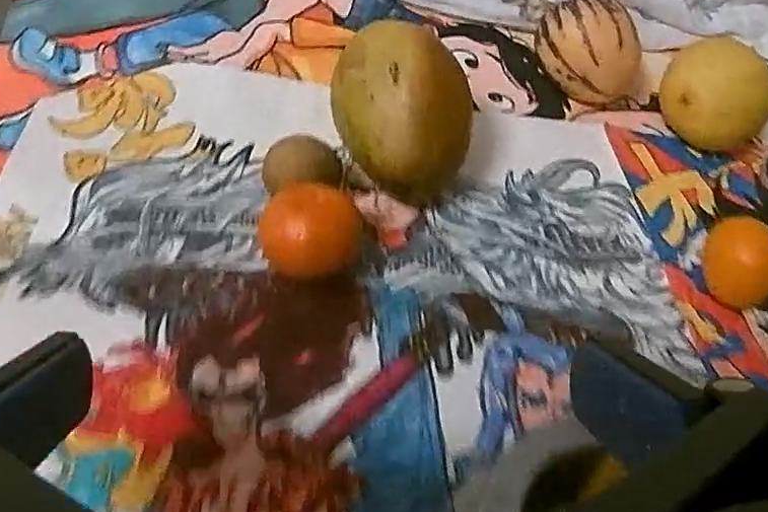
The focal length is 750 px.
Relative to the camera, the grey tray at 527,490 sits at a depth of 18.2 cm.
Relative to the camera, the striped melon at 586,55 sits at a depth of 33.4 cm.
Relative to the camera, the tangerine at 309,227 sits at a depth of 23.5 cm.
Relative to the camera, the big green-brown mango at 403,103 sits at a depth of 26.5 cm.
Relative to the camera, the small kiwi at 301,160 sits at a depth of 26.0 cm.
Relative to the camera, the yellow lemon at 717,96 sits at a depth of 31.6 cm.
